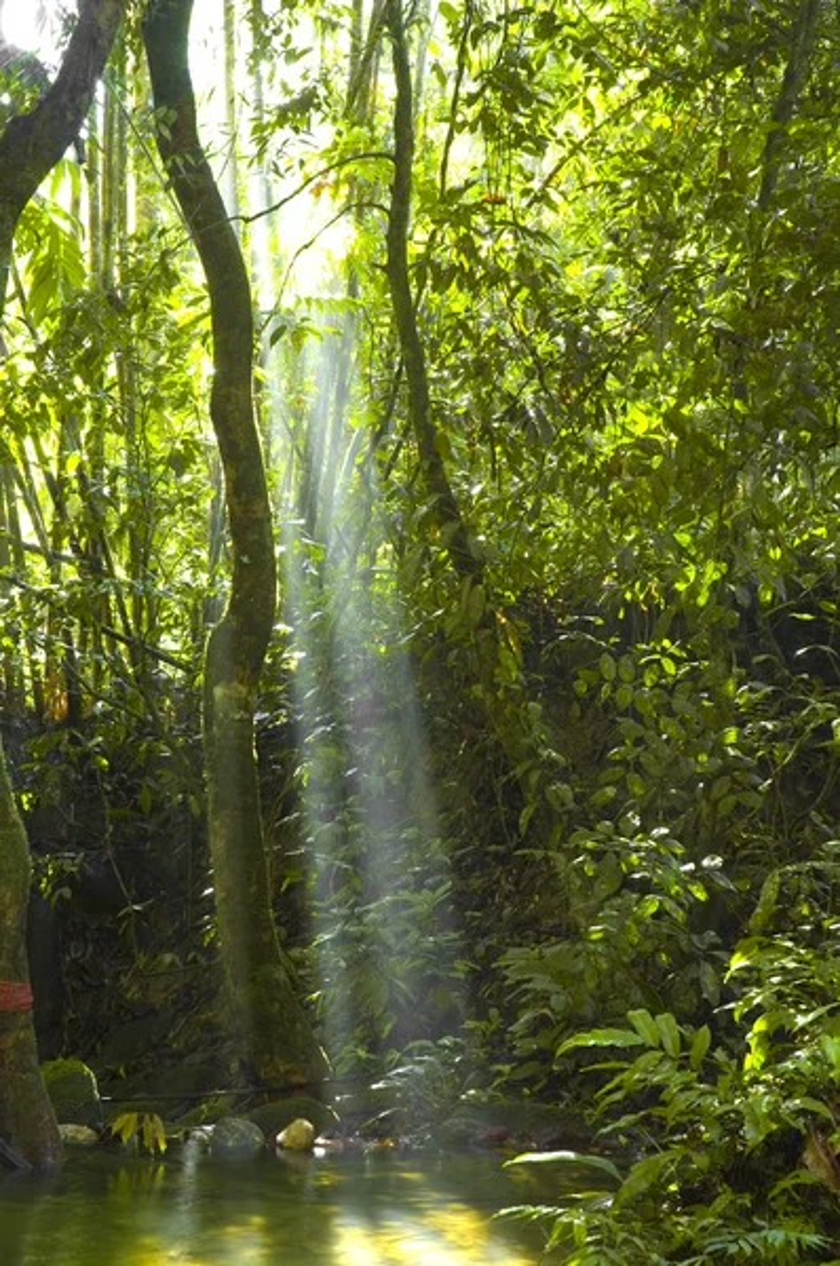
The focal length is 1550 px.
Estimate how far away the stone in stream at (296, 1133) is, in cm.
510.5
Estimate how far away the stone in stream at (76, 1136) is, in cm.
529.7
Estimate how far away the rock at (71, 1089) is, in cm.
557.4
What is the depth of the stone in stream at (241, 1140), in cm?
507.0
